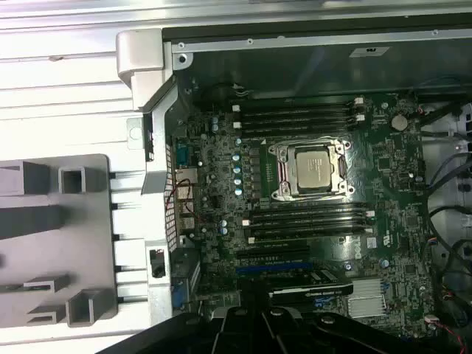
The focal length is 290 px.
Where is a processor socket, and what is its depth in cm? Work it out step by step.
Location: (312, 167)
Opposite edges: (278, 171), (346, 167)
Size in pixels = sqrt((346 - 278)^2 + (171 - 167)^2) = 68 px
Real size ≈ 8.3 cm
Distance from the camera = focal length * real size / size in pixels = 290 * 8.3 / 68 = 35.4 cm
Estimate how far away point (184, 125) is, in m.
0.33
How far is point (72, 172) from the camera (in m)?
0.34
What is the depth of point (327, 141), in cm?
35.9
